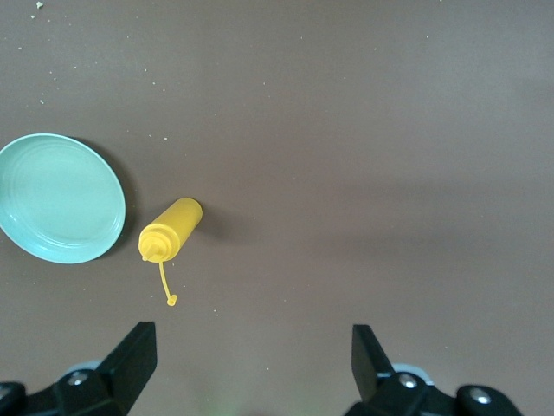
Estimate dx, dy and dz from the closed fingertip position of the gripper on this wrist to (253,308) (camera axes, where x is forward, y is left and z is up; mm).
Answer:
(407, 34, -108)

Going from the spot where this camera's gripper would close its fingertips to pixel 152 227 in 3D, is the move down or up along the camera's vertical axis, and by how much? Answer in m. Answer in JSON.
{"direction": "up", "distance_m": 0.039}

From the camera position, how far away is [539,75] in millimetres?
472

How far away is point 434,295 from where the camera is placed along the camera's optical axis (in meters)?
0.568

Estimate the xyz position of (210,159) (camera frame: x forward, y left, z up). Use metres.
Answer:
(0.498, 0.102, 0.075)

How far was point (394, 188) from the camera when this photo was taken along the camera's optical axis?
0.514 metres

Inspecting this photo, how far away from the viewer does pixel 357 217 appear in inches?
20.65

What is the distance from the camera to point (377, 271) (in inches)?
21.75

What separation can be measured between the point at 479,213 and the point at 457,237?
0.164 feet

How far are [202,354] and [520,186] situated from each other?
1.965 feet

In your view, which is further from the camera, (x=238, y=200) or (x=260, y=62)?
(x=238, y=200)

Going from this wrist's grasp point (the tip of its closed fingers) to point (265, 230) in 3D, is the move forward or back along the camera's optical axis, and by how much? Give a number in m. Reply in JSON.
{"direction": "forward", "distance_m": 0.366}

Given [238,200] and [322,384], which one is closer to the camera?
[238,200]

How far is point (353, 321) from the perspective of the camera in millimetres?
580

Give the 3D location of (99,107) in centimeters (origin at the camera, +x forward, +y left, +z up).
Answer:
(47.6, 25.7, 14.7)

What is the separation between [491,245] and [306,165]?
0.333m

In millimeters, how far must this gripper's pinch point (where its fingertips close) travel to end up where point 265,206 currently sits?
360

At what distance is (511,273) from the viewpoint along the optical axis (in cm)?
55.9

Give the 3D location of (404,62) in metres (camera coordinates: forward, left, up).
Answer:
(0.465, -0.175, 0.205)

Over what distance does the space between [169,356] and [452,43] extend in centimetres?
67.4

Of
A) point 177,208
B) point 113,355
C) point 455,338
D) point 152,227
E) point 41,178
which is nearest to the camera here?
point 113,355

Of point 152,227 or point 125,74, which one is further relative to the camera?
point 125,74

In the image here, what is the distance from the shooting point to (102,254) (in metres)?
0.515

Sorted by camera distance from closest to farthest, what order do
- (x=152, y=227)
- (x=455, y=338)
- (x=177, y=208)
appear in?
1. (x=152, y=227)
2. (x=177, y=208)
3. (x=455, y=338)

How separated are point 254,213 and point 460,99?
346mm

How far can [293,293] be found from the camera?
1.846 feet

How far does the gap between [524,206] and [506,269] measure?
109 millimetres
